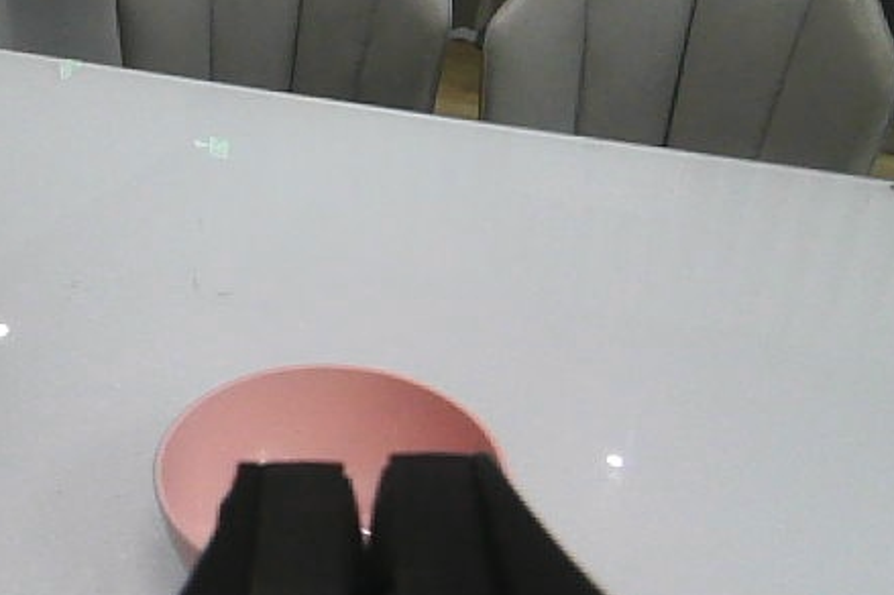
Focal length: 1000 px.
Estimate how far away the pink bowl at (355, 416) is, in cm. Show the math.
Physical span ~ 13.2 cm
Edges: (156, 480), (473, 417)
Apparent span = sqrt((473 - 156)**2 + (480 - 417)**2) = 323 px
Distance = focal length * physical span / apparent span = 1000 * 13.2 / 323 = 40.9 cm
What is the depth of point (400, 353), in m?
0.571
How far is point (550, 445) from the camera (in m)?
0.503
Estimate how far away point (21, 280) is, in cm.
62.2
